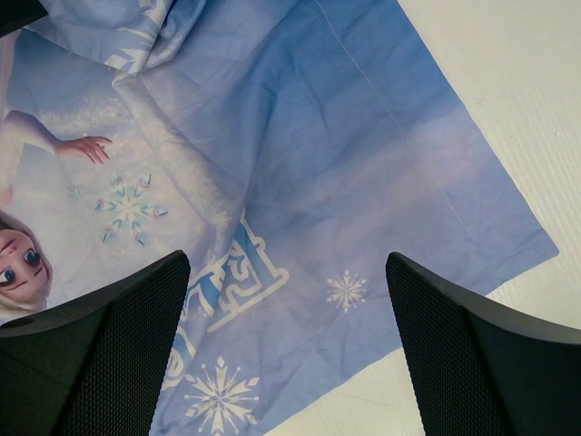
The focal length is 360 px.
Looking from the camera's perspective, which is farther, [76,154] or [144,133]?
[76,154]

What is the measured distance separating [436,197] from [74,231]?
312 millimetres

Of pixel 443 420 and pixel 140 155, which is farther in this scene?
pixel 140 155

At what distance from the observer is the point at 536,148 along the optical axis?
26.8 cm

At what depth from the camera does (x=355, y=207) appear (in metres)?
0.287

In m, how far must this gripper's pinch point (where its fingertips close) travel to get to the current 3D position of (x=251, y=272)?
0.157

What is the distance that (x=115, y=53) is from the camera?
0.259 m

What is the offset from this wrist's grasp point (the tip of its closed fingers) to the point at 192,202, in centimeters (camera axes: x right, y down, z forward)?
(-7.2, -3.0, 12.1)

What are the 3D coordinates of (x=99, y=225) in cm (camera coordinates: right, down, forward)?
(-17.1, 0.7, 31.4)

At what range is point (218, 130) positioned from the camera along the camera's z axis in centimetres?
28.2

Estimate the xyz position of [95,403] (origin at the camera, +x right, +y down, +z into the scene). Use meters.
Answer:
(-0.045, 0.043, 0.081)

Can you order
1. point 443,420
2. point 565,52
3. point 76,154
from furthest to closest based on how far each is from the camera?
point 76,154 → point 565,52 → point 443,420

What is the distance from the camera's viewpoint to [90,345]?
7.9 centimetres

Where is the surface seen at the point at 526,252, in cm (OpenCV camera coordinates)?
(18.4, 2.8, 27.5)

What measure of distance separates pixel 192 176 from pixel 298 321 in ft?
0.478

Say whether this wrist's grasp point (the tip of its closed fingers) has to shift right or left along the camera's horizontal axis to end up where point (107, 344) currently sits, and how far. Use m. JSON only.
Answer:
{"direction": "left", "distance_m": 0.042}

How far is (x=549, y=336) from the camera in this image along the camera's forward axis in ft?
0.214

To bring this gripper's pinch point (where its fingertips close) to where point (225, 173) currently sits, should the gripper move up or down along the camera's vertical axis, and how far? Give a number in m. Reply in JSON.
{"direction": "up", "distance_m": 0.052}

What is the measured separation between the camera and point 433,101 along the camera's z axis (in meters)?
0.274

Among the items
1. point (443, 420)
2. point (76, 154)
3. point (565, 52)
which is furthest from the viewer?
point (76, 154)

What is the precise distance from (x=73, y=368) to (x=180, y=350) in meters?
0.242

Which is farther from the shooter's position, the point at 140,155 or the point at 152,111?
the point at 140,155

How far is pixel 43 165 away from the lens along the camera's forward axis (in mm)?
314

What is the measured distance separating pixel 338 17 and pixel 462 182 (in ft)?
0.529

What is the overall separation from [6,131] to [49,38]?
0.091 metres

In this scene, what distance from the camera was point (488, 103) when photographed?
0.269 m

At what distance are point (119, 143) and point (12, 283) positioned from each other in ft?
0.556
